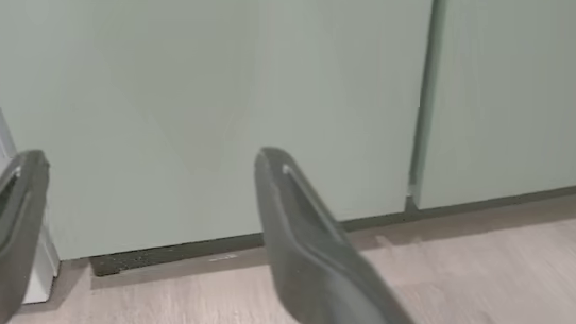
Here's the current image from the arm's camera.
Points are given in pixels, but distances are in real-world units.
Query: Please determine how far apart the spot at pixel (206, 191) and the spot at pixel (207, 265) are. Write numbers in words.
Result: seven inches
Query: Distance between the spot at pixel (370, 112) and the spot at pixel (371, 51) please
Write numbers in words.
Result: three inches
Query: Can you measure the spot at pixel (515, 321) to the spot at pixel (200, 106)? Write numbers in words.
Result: seventeen inches
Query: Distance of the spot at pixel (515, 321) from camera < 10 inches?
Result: no
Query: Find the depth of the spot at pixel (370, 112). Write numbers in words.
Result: twenty-three inches
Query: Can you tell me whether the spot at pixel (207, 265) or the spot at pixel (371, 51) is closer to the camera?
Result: the spot at pixel (371, 51)
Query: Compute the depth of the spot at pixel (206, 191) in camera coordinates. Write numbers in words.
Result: twenty-three inches
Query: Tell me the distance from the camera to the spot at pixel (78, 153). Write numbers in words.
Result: twenty inches
